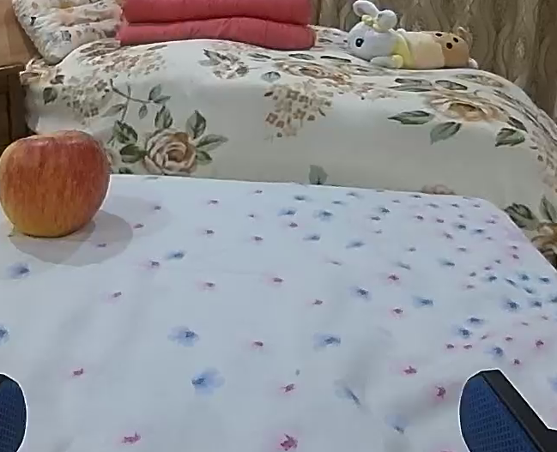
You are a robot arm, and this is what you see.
> The spot at (x=438, y=102) to the spot at (x=190, y=123), how far? Give it in centimetres.
55.8 centimeters
> What's the distance between the spot at (x=382, y=365) and the spot at (x=532, y=309)? Give it in centimetres.
13.8 centimeters
> Tell me the distance between the spot at (x=57, y=18) and the spot at (x=418, y=322). Give it in centimetres.
157.8 centimeters
> depth from camera for the spot at (x=190, y=123)
Give it in centimetres.
119.7 centimeters
> Where along the depth axis is the spot at (x=438, y=102), counting from the camera? Give it in centimetres.
104.1 centimeters
> Which one's further back, the spot at (x=532, y=309) or the spot at (x=57, y=18)?
the spot at (x=57, y=18)
> How far away from the viewer does the spot at (x=382, y=365) sit? Give it in centimetres.
28.0 centimeters
> am i right that the spot at (x=418, y=322) is further from camera than the spot at (x=451, y=380)
Return a boolean.
true
